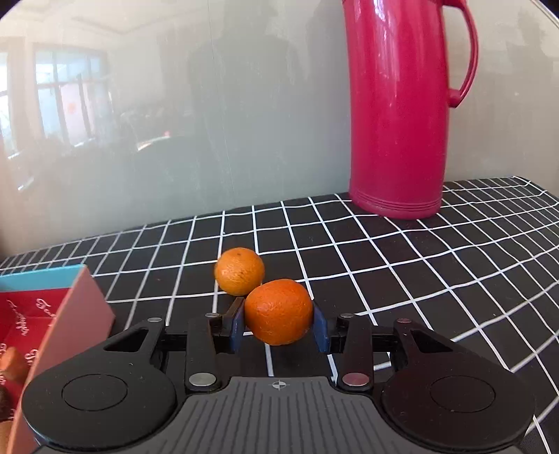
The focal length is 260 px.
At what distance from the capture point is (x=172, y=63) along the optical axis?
26.5 centimetres

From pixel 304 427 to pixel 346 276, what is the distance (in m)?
0.180

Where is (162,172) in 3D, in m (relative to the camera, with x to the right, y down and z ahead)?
(-0.168, -0.099, 0.340)

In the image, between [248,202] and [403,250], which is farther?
[248,202]

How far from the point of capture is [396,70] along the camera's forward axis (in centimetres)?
21.0

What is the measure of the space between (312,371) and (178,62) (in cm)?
37.0

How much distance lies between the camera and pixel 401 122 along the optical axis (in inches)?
9.42

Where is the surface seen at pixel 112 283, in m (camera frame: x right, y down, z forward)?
(-0.174, 0.044, 0.230)

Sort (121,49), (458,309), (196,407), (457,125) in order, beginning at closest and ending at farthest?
(196,407) < (458,309) < (121,49) < (457,125)

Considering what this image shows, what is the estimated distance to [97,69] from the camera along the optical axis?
0.241 m

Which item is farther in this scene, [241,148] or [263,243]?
[241,148]

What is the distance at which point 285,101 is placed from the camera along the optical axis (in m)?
0.315

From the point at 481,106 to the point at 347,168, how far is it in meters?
0.317

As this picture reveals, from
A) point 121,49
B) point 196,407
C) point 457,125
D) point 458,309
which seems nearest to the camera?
point 196,407

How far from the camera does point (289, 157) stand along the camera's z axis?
1.167 feet

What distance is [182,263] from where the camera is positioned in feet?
0.827

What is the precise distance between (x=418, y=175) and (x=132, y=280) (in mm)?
330

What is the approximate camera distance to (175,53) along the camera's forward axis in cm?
25.7

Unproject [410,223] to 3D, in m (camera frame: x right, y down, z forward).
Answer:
(0.153, -0.021, 0.278)

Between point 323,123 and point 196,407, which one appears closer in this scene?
point 196,407

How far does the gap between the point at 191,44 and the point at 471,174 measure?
0.529 m

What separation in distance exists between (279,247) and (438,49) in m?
0.289

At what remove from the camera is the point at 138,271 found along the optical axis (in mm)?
246
